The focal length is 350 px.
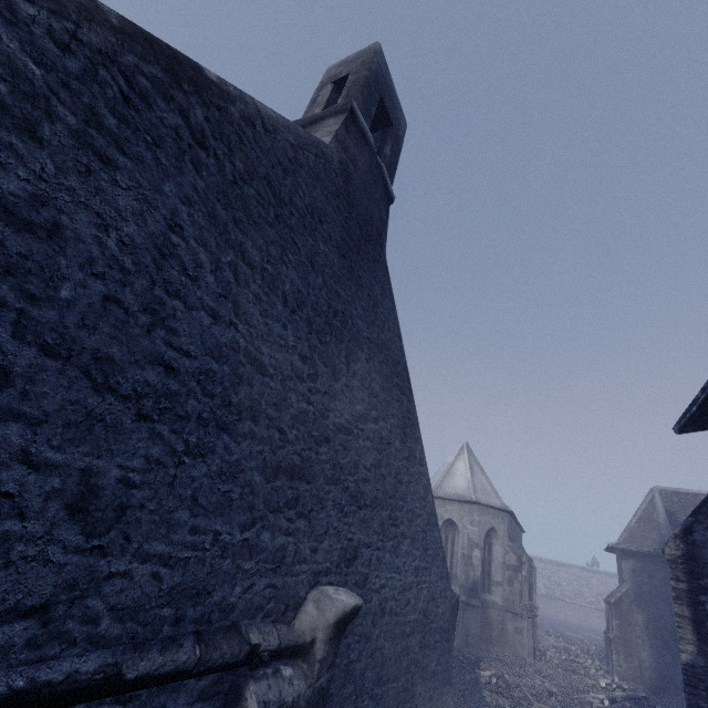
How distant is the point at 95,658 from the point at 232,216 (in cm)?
319

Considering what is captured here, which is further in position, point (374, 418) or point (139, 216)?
point (374, 418)

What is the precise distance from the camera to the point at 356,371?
199 inches

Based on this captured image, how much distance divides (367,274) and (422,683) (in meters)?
7.01

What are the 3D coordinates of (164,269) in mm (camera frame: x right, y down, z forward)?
(-1345, -600, 2510)

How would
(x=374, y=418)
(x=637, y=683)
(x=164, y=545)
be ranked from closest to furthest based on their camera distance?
(x=164, y=545)
(x=374, y=418)
(x=637, y=683)

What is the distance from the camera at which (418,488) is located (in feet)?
21.6

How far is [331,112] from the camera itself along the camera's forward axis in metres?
5.57

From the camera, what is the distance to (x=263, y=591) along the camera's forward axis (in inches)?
132

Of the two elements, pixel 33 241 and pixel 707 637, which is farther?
pixel 707 637

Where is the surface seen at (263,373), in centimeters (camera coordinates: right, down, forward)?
(-87, 19, 344)

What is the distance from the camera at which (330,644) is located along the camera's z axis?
3689 millimetres

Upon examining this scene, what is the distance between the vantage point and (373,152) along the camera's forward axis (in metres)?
5.91

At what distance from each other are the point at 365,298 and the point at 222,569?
3.85 metres

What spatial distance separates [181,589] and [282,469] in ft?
4.26

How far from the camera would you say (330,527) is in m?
4.27

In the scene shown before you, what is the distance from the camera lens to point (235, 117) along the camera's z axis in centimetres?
315

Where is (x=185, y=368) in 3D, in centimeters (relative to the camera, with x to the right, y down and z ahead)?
(-126, 11, 265)

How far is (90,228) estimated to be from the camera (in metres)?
2.09

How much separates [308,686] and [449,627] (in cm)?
533

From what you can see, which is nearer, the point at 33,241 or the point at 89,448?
the point at 33,241

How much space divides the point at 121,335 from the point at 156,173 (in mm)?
1175

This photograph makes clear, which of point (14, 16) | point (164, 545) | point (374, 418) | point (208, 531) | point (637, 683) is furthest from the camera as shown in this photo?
point (637, 683)
